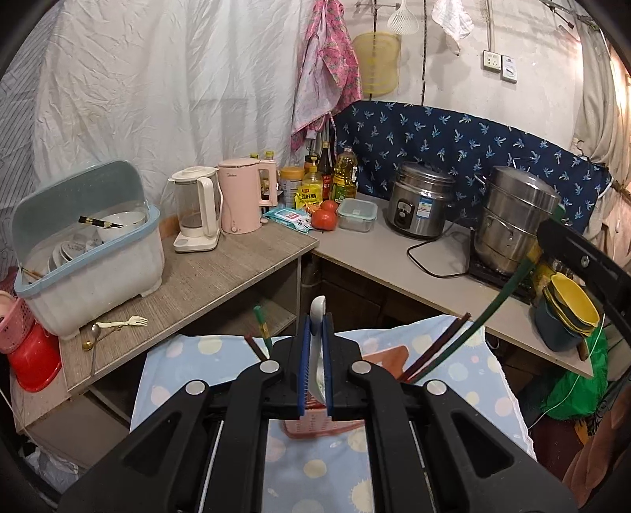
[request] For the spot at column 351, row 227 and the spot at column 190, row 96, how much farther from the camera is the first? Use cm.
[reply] ~30.2 centimeters
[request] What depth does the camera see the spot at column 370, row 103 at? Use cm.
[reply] ~101.0 centimeters
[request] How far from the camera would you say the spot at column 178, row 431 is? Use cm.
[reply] ~4.4 centimeters
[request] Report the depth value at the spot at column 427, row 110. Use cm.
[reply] ~86.1 centimeters
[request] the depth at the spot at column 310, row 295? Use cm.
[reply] ~102.7 centimeters
